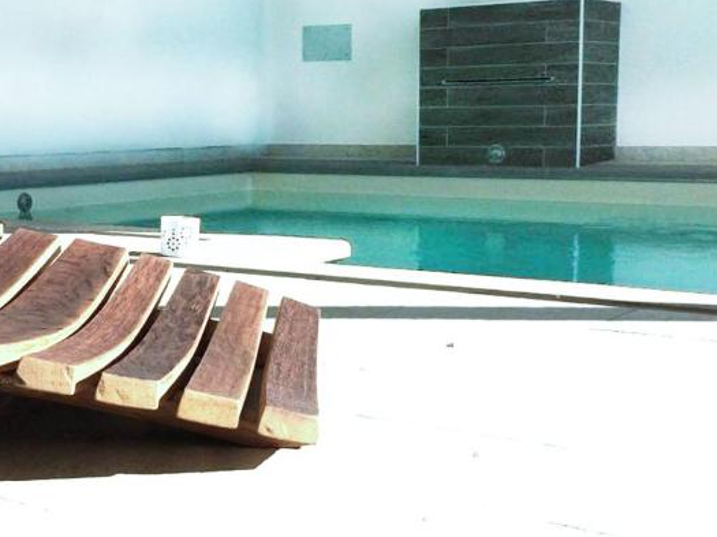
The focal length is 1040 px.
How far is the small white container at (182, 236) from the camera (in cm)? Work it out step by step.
Opposite edges: (179, 215), (179, 257)
True size ≈ 17.0 cm
Size in pixels = 257 - 215 = 42 px
Distance from the camera = focal length · true size / size in pixels = 1040 · 17.0 / 42 = 421.0 cm
